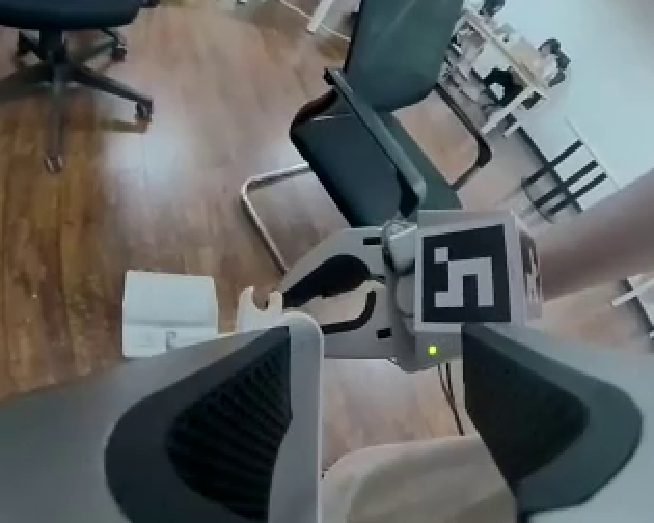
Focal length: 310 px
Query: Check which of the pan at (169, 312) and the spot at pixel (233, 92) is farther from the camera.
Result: the spot at pixel (233, 92)
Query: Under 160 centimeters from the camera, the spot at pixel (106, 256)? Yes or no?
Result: yes
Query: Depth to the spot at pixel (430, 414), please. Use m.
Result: 1.123 meters
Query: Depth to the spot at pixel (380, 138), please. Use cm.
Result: 57.3 centimeters
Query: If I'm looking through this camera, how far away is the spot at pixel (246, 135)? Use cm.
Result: 123.9 centimeters
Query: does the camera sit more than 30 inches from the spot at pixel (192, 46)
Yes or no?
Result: yes
